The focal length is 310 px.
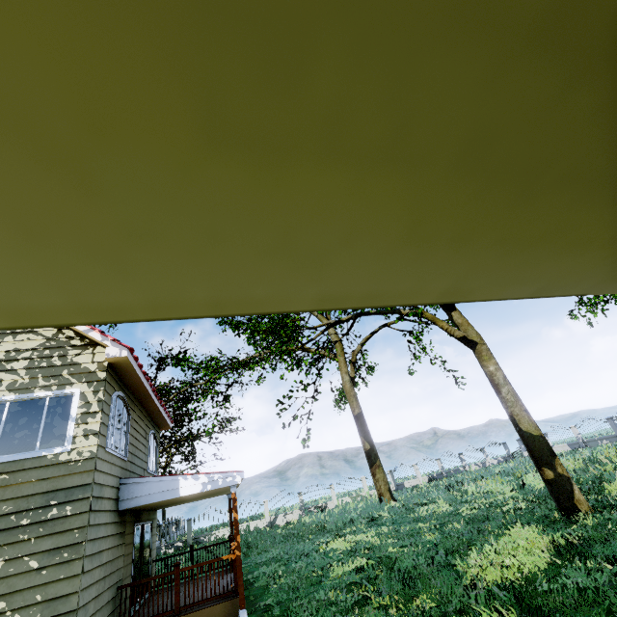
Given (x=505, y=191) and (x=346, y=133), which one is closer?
(x=346, y=133)

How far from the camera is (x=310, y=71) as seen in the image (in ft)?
1.51

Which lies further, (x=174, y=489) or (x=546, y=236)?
(x=174, y=489)

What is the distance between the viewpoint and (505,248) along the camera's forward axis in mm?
995

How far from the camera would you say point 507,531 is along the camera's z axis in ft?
29.5

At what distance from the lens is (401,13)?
42cm

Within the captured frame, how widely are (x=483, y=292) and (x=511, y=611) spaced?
21.6 ft

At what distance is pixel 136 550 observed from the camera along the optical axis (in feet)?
32.0

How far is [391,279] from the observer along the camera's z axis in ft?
3.32

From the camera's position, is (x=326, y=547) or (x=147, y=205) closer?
(x=147, y=205)

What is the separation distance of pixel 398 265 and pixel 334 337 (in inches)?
1095

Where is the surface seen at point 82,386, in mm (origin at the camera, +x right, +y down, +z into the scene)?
(-5425, 1862, 7402)

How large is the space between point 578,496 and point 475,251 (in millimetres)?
12544

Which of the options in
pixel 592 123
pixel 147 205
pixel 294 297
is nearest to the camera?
pixel 147 205

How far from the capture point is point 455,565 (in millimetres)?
7652

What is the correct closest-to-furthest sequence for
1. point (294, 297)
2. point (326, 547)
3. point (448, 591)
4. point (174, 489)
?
point (294, 297), point (448, 591), point (174, 489), point (326, 547)

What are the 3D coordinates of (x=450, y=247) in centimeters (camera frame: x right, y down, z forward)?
(43, -18, 93)

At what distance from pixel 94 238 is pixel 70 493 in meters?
8.20

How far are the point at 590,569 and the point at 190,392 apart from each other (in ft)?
103

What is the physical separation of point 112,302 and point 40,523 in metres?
8.11

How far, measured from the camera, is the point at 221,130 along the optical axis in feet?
1.66

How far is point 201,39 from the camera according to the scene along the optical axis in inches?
15.9

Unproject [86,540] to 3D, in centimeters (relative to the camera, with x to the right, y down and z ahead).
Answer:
(-433, 452, 601)
